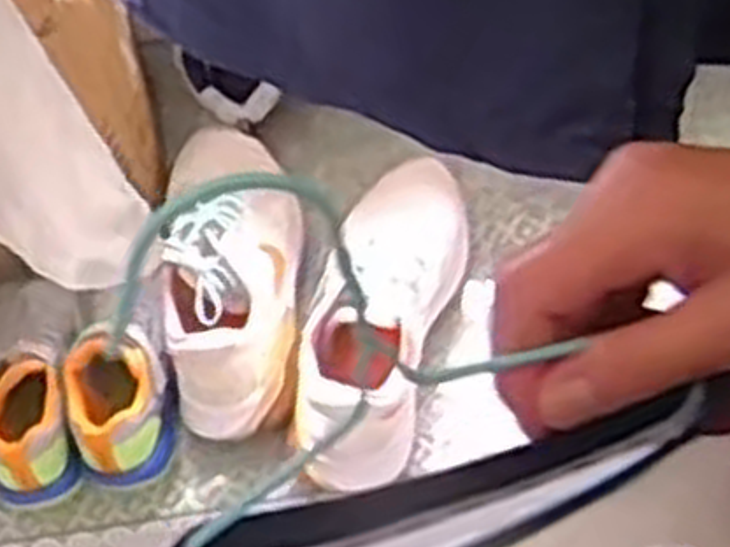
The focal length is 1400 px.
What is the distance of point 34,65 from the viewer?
1.539 feet

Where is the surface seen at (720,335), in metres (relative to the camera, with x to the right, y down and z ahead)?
(0.094, 0.017, 0.369)

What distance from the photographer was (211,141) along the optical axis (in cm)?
124.3

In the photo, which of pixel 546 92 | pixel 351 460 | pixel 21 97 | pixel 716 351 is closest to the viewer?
pixel 716 351

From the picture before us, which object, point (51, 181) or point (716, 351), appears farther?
point (51, 181)

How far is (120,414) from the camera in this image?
1091 millimetres

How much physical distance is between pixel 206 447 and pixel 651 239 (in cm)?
81.1

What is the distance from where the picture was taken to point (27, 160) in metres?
0.489

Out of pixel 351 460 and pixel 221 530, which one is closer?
pixel 221 530

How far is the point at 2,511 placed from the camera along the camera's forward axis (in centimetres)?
113.6

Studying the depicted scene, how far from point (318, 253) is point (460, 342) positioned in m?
0.149

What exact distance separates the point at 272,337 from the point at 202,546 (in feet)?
2.400

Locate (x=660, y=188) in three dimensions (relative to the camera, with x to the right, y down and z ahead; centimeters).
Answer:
(7.8, -2.2, 36.6)

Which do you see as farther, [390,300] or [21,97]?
[390,300]

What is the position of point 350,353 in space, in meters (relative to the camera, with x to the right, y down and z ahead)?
(-0.012, 0.063, 1.097)

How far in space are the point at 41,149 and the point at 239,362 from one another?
61.2cm

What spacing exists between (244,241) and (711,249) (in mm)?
823

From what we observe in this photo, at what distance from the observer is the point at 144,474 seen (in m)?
1.126

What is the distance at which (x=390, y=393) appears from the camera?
1053 mm

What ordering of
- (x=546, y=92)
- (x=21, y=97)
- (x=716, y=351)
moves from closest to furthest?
1. (x=716, y=351)
2. (x=21, y=97)
3. (x=546, y=92)

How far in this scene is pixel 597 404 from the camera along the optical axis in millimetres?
375

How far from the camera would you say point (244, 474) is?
3.745ft

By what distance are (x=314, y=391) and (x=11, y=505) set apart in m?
0.278
